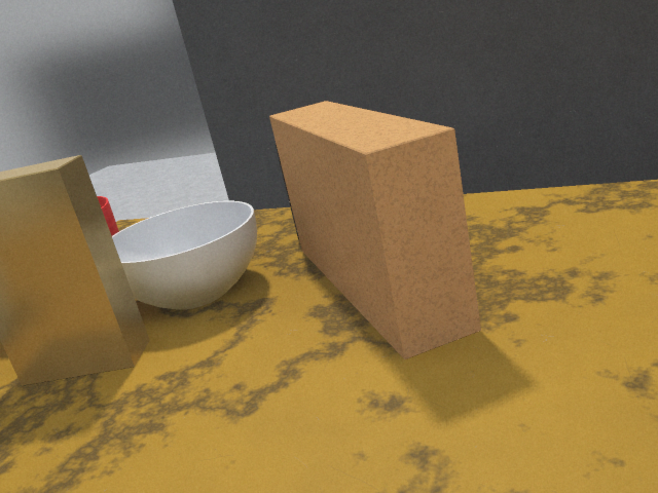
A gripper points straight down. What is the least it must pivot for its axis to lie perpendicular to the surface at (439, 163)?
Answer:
90 degrees
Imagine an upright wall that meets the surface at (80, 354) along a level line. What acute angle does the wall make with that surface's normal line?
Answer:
90 degrees
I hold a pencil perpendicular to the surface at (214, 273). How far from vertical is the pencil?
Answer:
68 degrees
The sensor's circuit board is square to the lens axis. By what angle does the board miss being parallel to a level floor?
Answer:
69 degrees
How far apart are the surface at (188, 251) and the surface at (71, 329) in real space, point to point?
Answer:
0.100 metres
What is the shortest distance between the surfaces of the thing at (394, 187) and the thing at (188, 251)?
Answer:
0.039 metres
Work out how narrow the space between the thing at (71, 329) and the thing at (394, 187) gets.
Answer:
0.154 metres
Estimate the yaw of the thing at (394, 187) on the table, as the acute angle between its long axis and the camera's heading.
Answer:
14 degrees
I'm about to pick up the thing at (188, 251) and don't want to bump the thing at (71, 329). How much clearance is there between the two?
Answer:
0.010 metres
